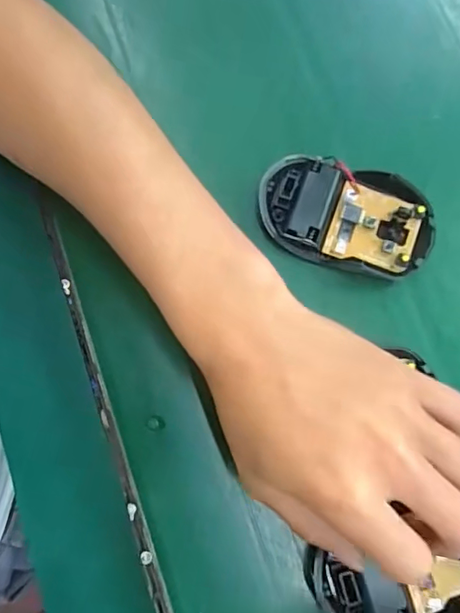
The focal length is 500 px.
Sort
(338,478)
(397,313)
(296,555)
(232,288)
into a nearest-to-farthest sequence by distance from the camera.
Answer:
(338,478) < (232,288) < (296,555) < (397,313)

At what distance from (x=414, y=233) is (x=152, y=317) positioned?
0.503 feet

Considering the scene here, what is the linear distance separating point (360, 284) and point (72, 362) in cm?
16.4

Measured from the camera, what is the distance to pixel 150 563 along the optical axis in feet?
0.814

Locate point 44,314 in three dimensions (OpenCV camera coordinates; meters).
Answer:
(-0.104, 0.005, 0.275)

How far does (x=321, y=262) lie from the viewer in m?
0.280

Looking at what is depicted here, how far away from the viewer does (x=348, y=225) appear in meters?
0.281

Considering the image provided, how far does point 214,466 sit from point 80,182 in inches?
6.16

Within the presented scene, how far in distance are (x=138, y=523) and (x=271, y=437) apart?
10.5 cm

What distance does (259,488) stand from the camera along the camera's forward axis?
0.695ft

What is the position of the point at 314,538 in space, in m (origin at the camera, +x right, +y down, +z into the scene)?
(0.037, 0.101, 0.220)

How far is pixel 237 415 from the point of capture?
0.205 meters

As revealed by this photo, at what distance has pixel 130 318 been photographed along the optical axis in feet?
0.899

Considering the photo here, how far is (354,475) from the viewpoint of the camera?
7.22 inches

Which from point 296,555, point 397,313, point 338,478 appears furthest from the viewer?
point 397,313

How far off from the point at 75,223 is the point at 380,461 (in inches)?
7.61

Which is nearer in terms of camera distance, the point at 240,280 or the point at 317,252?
the point at 240,280

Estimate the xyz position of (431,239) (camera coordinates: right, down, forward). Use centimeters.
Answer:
(11.2, -3.8, 28.3)

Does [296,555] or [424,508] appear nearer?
[424,508]

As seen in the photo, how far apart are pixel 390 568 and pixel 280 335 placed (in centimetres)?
9.9

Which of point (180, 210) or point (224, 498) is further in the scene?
point (224, 498)

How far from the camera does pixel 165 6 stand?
0.581m

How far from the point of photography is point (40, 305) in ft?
0.906
